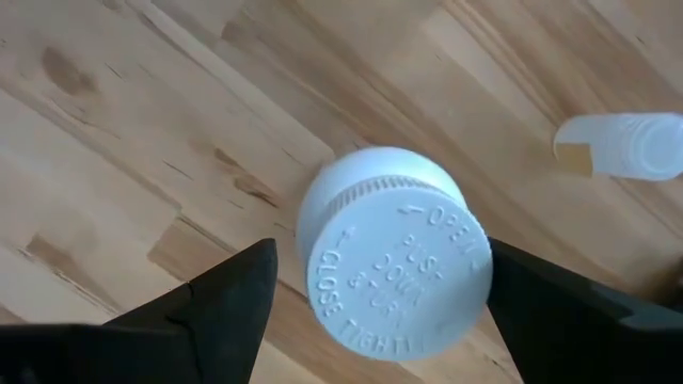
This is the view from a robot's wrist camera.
1. State the position of the white bottle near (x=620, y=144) relative to the fingertips of the gripper as x, y, z values in centimeters, with the camera axes being x right, y down, z forward.
[12.0, -4.2, 5.5]
